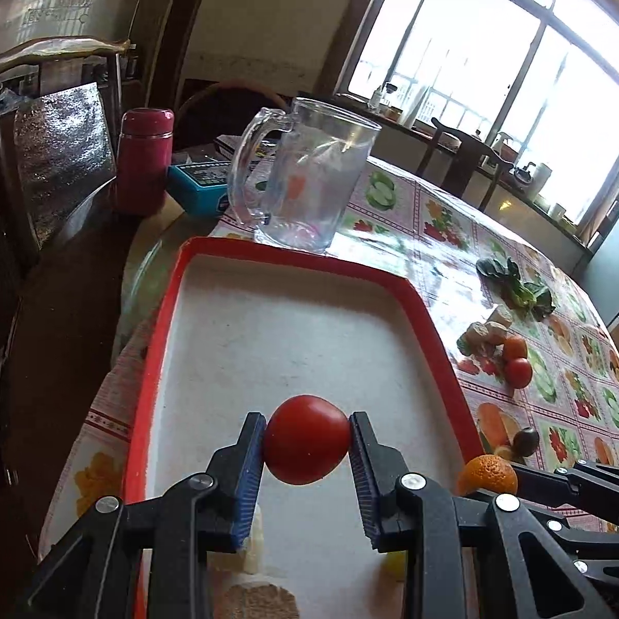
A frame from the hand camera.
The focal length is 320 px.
In the wrist camera image, does the leafy green vegetable at (527, 297) need to be moved right or left to be at the red tomato at (308, 433)? Format: JSON
Answer:
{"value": "left"}
Moving the red tomato at (308, 433) toward the leafy green vegetable at (527, 297): up or down, as seen in the picture? Format: JSON
Answer:
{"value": "up"}
To end up at the red tomato at (308, 433), does the leafy green vegetable at (527, 297) have to move farther from the camera or closer to it? Format: JSON
Answer:
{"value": "closer"}
